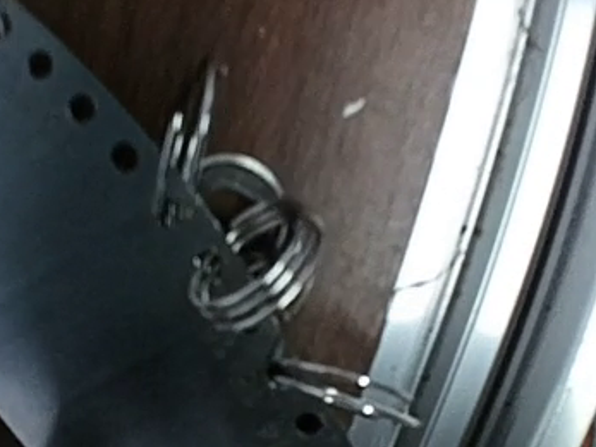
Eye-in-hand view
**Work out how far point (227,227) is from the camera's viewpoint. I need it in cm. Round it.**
9 cm

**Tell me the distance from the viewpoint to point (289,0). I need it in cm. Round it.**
9 cm

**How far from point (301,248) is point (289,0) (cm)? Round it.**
4 cm

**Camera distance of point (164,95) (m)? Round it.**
0.09 m

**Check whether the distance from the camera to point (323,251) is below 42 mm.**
No

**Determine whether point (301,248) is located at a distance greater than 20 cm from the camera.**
No

